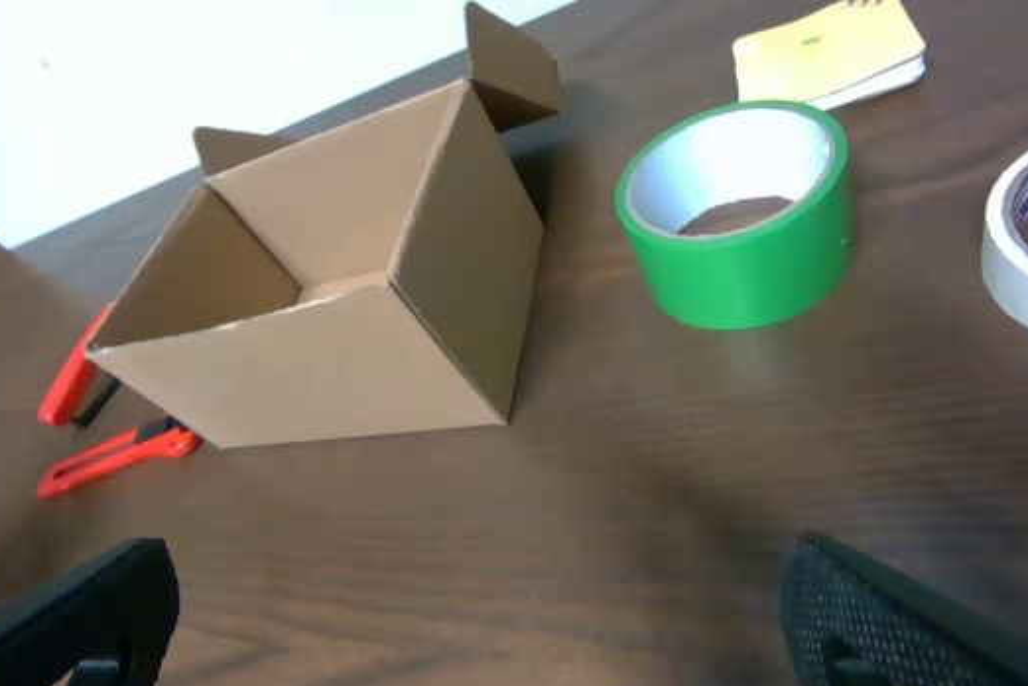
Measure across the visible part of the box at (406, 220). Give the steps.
Real size ~ 28.1 cm
Endpoints: (253, 444), (532, 39)
Size in pixels = sqrt((532 - 253)**2 + (444 - 39)**2) = 492 px
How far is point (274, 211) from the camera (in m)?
0.398
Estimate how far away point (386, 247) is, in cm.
40.2
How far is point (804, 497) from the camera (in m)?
0.213
